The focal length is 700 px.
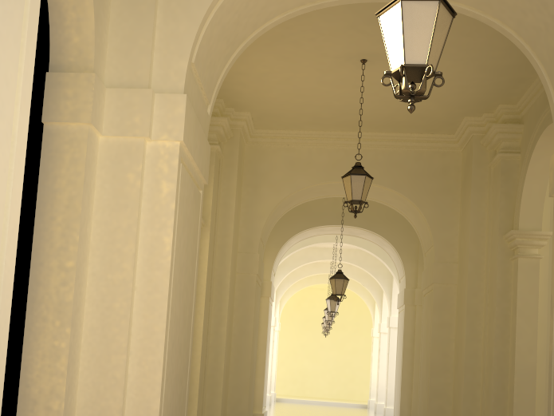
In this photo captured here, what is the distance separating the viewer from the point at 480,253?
527 inches

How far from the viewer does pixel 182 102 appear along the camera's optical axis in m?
6.30

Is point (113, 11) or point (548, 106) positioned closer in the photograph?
point (113, 11)

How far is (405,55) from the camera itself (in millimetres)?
4533

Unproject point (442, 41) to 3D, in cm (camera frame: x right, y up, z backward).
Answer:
(102, 102, -464)

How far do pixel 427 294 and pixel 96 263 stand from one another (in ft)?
34.4

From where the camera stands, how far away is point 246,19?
293 inches

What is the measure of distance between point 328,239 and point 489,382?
12.4 meters

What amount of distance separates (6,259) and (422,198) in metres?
12.6

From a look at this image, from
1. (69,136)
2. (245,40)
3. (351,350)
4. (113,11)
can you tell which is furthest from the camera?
(351,350)

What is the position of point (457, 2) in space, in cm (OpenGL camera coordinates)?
(187, 210, -779)

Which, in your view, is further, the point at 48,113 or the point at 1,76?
the point at 48,113

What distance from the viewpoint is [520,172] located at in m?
12.9

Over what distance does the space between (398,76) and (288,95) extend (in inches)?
338

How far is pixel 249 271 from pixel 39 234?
897 centimetres

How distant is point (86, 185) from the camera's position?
5871mm

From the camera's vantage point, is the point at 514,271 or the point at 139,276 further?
the point at 514,271

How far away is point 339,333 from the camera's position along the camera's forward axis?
132 ft

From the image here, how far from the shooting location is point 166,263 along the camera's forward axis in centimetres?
602

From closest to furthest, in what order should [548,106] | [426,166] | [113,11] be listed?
[113,11], [548,106], [426,166]

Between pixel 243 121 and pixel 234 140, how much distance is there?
393 millimetres

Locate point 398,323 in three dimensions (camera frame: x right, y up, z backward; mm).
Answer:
(3426, -3254, -19659)

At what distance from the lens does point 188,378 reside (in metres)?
7.05
